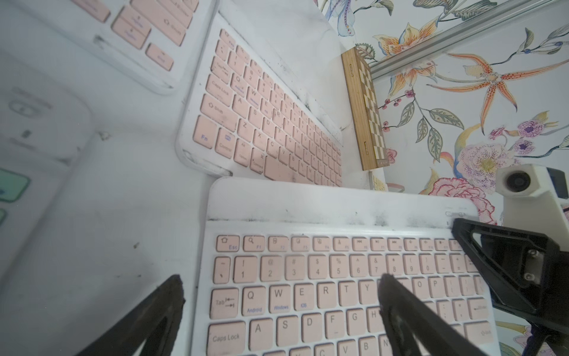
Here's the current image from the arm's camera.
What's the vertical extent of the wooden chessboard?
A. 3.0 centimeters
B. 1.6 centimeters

A

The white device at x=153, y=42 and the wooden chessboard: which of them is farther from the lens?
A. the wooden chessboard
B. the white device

A

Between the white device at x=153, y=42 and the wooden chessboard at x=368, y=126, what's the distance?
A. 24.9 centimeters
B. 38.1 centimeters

B

